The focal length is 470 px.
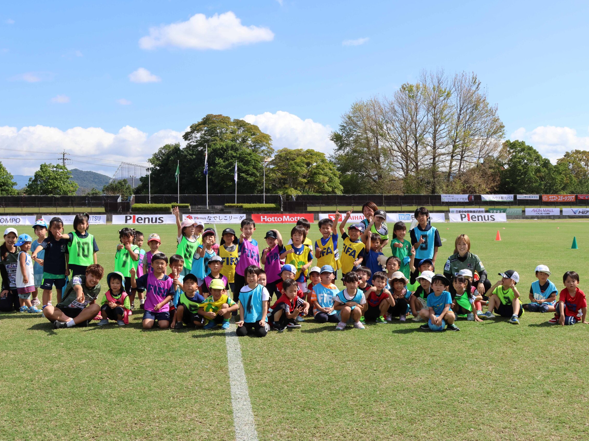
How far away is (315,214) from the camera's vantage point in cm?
4316

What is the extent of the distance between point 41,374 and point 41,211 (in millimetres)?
46673

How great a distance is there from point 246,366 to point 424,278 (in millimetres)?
3101

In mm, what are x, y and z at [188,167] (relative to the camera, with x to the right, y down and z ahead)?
(-14601, -7359, 64830)

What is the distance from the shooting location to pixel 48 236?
726 cm

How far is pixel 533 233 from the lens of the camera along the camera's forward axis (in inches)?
955

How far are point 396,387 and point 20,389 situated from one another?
3419 mm

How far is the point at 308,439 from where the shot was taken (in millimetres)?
3404

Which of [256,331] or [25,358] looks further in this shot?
[256,331]

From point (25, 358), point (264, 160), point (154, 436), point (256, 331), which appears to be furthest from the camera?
point (264, 160)

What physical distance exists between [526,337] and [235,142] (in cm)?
5948

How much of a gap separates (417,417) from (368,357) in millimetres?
1481

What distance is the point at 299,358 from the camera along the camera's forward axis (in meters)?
5.19

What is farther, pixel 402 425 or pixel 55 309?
pixel 55 309

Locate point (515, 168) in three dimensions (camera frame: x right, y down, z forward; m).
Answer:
(28.56, -6.78, 61.61)

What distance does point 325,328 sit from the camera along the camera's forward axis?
652cm

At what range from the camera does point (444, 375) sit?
4.68 meters

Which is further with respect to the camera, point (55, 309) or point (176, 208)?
point (176, 208)

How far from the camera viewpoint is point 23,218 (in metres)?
34.0

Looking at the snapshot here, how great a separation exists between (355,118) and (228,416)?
181 feet

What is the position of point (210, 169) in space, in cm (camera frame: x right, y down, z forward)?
(-1071, -658, 6036)

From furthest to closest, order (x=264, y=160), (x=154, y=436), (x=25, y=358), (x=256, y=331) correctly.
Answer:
1. (x=264, y=160)
2. (x=256, y=331)
3. (x=25, y=358)
4. (x=154, y=436)

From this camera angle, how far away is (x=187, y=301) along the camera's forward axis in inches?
257
